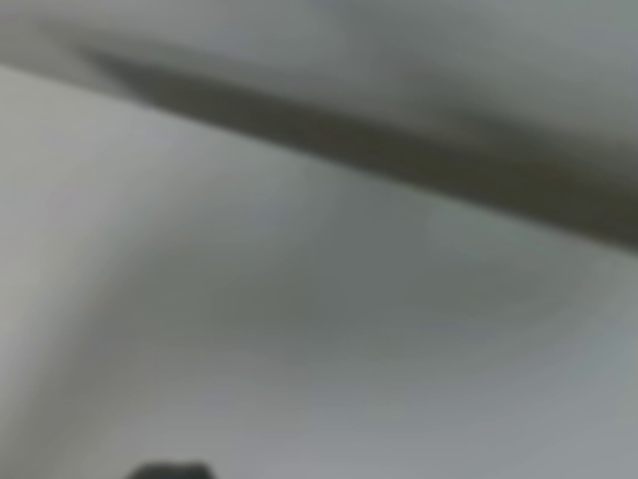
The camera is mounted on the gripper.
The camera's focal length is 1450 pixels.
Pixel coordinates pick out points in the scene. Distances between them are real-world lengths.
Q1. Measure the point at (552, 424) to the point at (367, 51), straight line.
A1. roughly 0.168m

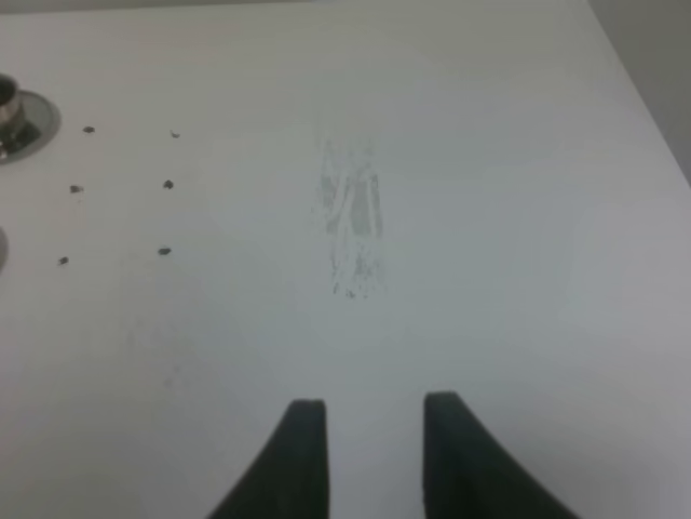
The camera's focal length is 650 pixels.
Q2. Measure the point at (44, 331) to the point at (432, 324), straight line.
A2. roughly 0.249m

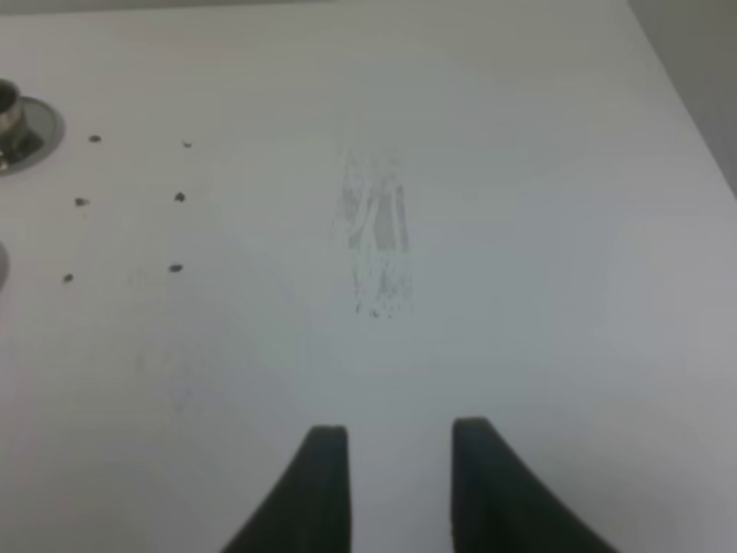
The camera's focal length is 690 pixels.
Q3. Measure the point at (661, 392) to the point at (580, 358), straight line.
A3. roughly 0.047m

